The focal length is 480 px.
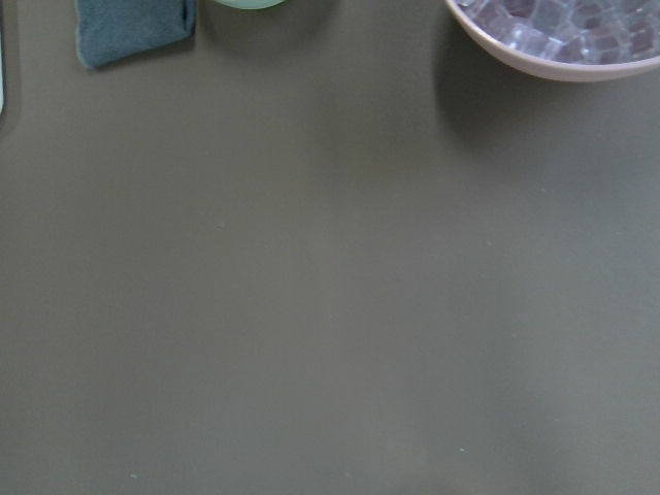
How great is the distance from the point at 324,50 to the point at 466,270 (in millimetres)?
216

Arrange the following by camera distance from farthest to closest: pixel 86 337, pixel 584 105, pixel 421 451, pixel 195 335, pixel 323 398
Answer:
pixel 86 337 → pixel 195 335 → pixel 323 398 → pixel 421 451 → pixel 584 105

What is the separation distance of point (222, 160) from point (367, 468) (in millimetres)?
287

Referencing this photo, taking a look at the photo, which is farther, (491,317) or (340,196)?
(340,196)

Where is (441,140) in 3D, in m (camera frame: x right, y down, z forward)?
(0.086, -0.081, 0.369)

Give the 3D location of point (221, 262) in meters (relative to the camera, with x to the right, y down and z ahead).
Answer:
(-0.098, 0.015, 0.423)

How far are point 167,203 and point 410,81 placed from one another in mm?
241

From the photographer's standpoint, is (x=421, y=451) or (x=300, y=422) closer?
(x=421, y=451)

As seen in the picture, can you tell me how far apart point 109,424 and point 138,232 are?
18.5 cm

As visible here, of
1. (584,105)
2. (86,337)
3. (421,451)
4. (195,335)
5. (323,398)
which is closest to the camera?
(584,105)

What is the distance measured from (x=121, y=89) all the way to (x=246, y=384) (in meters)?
0.303

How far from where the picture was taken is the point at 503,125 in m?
0.356

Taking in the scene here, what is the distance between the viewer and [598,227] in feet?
1.103

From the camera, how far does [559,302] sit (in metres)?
0.342

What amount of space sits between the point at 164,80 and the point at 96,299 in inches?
8.59

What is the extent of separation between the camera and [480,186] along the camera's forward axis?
0.360 m

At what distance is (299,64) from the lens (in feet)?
1.329

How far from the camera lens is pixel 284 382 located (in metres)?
0.403

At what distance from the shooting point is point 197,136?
433 mm

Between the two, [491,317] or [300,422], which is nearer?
[491,317]

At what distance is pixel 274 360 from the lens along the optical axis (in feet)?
1.331

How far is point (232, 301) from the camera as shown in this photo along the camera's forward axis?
0.419 m

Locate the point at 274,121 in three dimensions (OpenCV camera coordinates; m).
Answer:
(-0.049, -0.108, 0.411)
